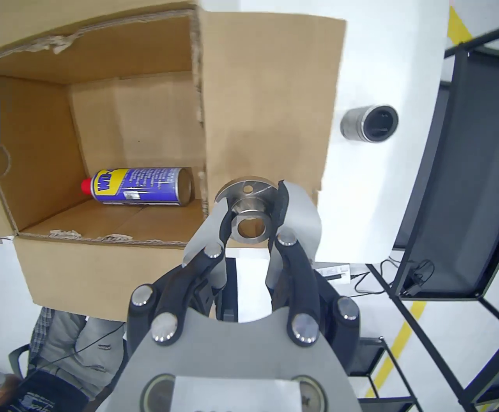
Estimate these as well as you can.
What's the minimum gripper opening that fits around the can located at (142, 185) in cm? No need to be exact. Format: JSON
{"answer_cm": 6}
how big is the can located at (142, 185) lengthwise
Give it in cm. No need to be exact. Format: JSON
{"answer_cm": 20}
I need to know which is nearer the camera, the can located at (142, 185) or the box. Format: JSON
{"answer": "box"}
